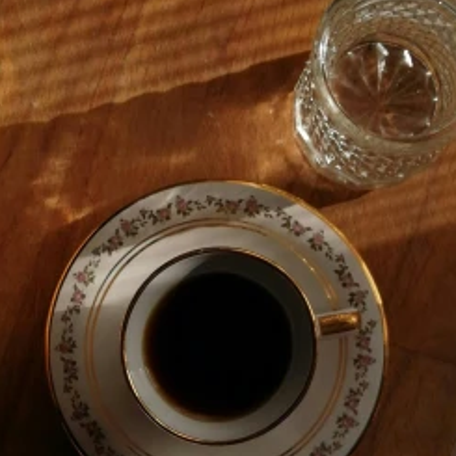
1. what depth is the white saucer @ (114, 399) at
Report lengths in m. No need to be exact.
0.73 m.
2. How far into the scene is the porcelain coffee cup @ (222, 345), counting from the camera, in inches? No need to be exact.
29 in.
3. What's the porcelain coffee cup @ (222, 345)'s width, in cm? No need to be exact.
8 cm.
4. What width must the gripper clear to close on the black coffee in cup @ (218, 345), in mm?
60 mm.
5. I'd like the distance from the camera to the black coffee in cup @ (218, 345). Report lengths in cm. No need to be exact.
73 cm.
